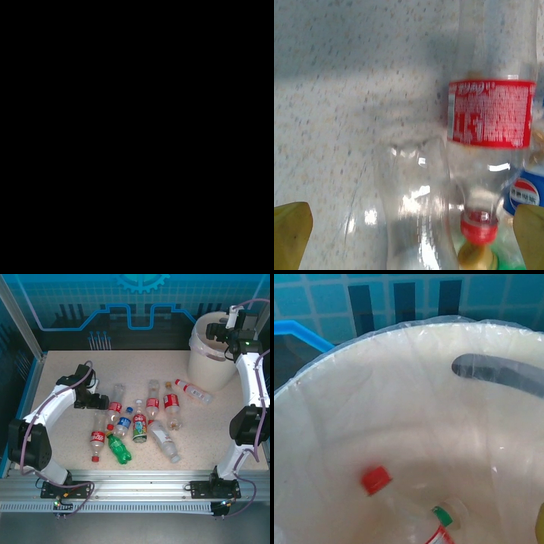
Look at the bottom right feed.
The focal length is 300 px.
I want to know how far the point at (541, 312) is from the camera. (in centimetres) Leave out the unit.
30.2
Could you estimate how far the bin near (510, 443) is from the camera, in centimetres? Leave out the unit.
27.6
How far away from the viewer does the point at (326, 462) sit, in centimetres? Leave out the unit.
23.9
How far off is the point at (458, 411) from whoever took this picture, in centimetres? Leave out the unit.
27.6
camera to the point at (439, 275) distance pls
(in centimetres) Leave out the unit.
26.9
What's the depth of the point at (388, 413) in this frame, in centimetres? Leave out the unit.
26.2
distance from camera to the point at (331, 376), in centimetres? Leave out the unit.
20.9
